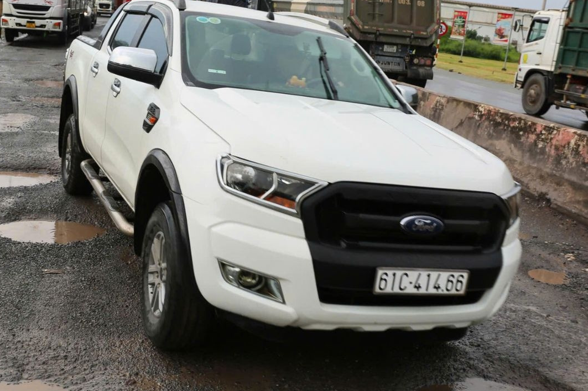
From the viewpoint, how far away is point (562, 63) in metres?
15.4

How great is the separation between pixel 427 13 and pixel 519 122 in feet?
35.6

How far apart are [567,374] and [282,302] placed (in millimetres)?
1859

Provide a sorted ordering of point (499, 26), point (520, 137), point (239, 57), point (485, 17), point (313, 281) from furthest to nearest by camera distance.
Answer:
1. point (485, 17)
2. point (499, 26)
3. point (520, 137)
4. point (239, 57)
5. point (313, 281)

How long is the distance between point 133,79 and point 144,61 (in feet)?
0.87

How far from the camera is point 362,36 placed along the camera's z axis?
60.8 ft

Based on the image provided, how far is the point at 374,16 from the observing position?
61.3 feet

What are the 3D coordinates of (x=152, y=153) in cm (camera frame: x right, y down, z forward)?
(-75, -22, 393)

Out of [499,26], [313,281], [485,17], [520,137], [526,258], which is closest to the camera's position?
[313,281]

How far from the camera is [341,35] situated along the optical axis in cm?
532

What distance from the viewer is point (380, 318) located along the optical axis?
3.35 m

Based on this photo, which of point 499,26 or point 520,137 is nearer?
point 520,137

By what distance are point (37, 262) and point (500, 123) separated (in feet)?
20.4

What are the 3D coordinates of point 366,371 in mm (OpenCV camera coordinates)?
(365, 900, 3917)

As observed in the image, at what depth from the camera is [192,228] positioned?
3386mm

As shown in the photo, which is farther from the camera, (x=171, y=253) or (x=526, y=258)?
(x=526, y=258)

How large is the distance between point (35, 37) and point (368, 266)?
93.9 ft

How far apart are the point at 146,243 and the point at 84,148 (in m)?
2.21

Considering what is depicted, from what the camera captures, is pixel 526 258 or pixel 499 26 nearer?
pixel 526 258

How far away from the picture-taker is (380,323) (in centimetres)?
335

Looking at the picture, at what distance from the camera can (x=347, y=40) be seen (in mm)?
5293

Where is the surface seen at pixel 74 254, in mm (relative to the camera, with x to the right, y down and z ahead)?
(-1517, 407, 5122)

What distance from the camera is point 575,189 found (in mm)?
7744
